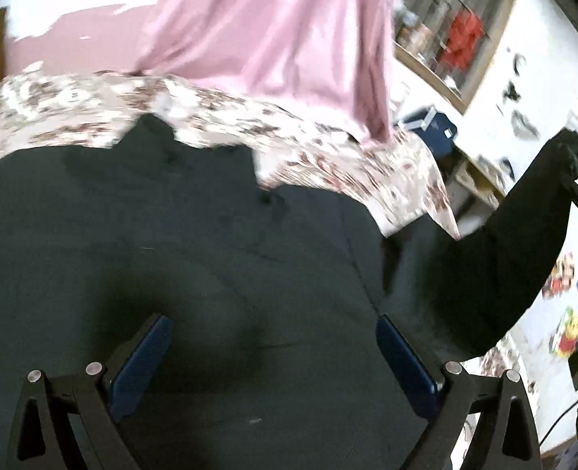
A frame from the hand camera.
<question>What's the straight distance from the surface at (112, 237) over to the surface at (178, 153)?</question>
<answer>Approximately 15.1 cm</answer>
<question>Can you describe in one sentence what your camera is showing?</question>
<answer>A dark garment is spread out on a bed with a floral cover, with one sleeve raised at the right, pink fabric behind it and two gripper fingers at the bottom of the view.</answer>
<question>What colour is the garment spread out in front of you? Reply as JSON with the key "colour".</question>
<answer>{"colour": "black"}</answer>
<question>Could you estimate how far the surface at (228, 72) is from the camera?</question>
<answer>Approximately 83.8 cm</answer>
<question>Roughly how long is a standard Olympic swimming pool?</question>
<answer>A standard Olympic swimming pool is 50 metres long.</answer>
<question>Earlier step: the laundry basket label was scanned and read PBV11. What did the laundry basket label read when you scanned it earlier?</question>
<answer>The laundry basket label read PBV11.</answer>
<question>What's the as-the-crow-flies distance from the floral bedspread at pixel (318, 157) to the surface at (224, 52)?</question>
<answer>Approximately 71.3 cm</answer>
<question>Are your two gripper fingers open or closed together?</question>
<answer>Open, spread apart</answer>
